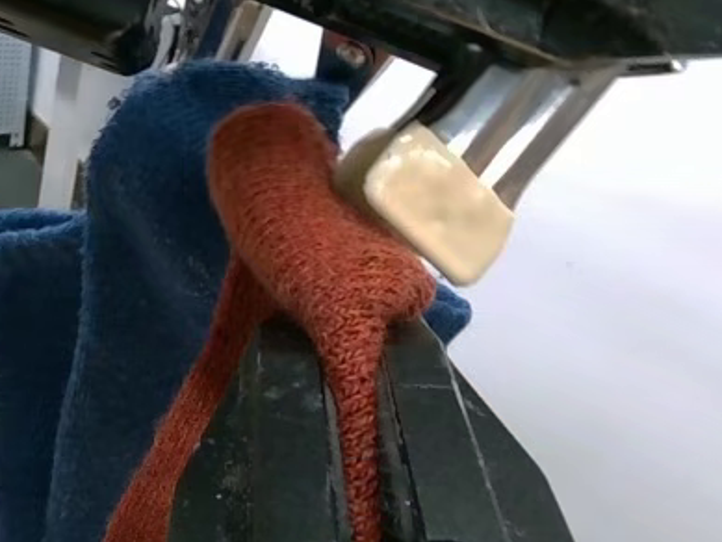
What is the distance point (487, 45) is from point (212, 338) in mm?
54

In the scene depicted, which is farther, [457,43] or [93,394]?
[93,394]

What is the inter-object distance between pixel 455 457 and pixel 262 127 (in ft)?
0.18

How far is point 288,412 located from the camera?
0.223 ft

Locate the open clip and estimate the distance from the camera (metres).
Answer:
(427, 203), 0.098 metres

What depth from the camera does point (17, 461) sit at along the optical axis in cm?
18.4

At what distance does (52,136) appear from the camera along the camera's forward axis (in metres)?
0.96

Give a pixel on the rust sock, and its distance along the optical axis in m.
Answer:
(299, 203), 0.090 m

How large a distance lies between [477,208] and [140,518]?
0.06m

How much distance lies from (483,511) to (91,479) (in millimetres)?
126

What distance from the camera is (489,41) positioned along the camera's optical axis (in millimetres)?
96

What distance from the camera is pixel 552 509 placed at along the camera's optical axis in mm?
66

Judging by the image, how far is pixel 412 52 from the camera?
0.10 meters

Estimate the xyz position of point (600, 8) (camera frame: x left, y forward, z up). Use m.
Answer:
(-0.029, 0.090, 0.032)

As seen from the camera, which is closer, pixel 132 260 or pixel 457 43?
pixel 457 43

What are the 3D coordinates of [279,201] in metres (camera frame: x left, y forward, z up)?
(0.010, 0.090, 0.009)

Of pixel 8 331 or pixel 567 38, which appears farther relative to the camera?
pixel 8 331

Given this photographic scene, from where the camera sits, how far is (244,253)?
0.09m

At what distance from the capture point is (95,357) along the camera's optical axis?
145mm
